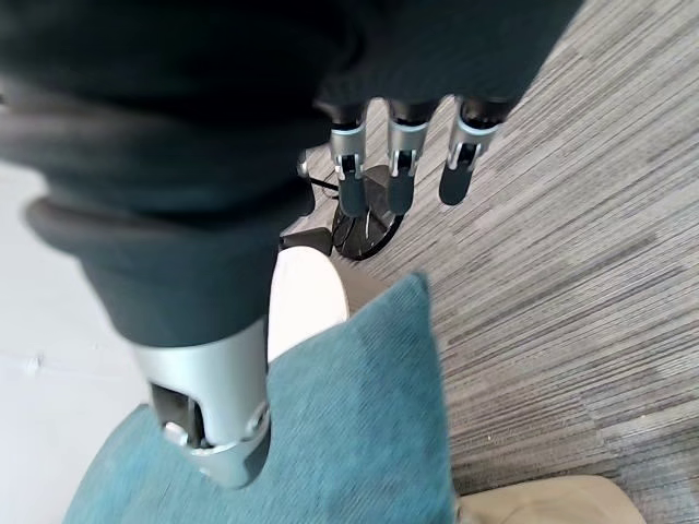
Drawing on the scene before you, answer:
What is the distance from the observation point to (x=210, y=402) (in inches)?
2.57

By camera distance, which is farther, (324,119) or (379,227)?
(379,227)

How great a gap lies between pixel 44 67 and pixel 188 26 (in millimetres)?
16

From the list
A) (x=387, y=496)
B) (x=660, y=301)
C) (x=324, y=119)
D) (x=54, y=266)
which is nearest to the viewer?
(x=324, y=119)

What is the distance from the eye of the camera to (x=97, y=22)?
3.3 centimetres

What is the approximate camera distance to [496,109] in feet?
0.36

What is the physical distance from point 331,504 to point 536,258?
0.68m

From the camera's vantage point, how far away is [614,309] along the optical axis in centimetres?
56.5

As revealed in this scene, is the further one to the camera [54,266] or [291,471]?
[54,266]

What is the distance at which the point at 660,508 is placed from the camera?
45.3 cm

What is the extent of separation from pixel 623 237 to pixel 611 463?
362mm

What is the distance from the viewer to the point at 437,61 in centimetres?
7.1

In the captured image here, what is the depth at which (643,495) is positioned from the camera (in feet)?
1.54

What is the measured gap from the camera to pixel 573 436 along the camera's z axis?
55.2 centimetres

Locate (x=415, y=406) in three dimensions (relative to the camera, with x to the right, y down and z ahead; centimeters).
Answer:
(4.1, 6.5, 17.3)

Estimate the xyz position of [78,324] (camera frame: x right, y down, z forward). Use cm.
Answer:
(-67.8, 12.4, 90.8)

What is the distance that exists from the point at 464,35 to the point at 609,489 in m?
0.64
